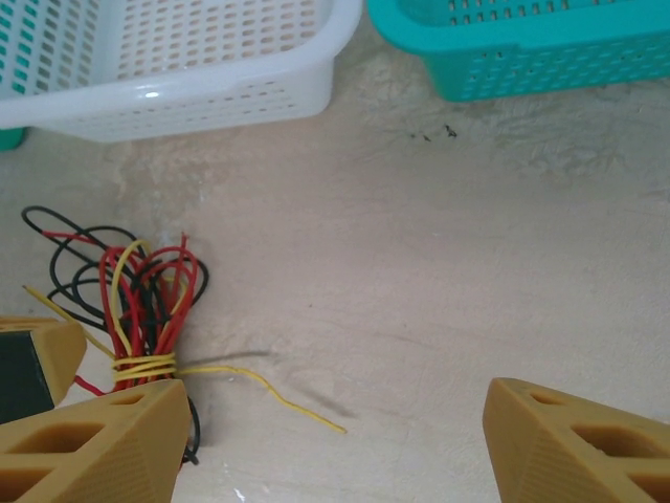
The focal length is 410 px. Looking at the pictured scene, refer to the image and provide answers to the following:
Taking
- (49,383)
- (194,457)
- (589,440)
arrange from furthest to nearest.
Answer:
(194,457), (49,383), (589,440)

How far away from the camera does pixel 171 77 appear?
20.2 centimetres

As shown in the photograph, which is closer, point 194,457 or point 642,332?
point 642,332

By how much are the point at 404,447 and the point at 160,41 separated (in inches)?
13.99

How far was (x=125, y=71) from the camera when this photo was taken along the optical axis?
0.34 m

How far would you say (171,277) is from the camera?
29.2 cm

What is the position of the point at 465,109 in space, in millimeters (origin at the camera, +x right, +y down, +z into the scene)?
(90, -94, 277)

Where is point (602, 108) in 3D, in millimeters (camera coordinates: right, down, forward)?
(171, -89, 259)

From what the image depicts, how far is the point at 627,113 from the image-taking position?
0.26 meters

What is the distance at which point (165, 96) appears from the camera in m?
0.20

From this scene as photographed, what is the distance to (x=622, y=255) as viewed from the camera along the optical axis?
238 millimetres

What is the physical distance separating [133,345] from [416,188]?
203mm

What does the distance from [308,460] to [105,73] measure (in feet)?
1.10

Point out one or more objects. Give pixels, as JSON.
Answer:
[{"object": "cables", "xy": [146, 299]}, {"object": "white basket", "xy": [188, 63]}]

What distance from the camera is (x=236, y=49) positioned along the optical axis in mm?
320

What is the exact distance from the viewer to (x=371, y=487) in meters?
0.24

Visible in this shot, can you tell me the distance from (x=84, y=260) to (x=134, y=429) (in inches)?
11.29

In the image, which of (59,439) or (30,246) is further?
(30,246)
